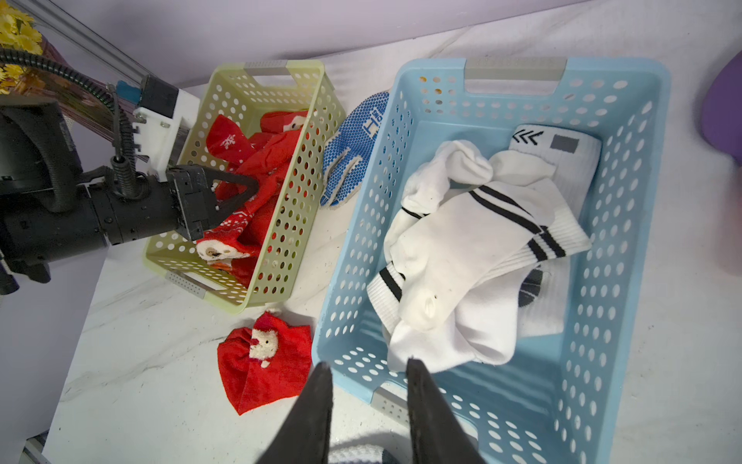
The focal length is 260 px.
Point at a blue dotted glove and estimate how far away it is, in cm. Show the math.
Pixel: (349, 147)
Endpoints: (329, 207), (364, 100)
Size in the image = sqrt((364 - 329)^2 + (207 - 100)^2) = 113 px
Actual size: about 15.0 cm
Depth = focal length * actual size / size in the image = 260 * 15.0 / 113 = 34.5 cm
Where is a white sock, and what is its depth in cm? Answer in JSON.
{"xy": [444, 253], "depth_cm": 22.3}
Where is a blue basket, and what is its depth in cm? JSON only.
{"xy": [539, 405], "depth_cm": 23.3}
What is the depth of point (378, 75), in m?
0.385
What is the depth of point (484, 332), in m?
0.214
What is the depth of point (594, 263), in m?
0.216
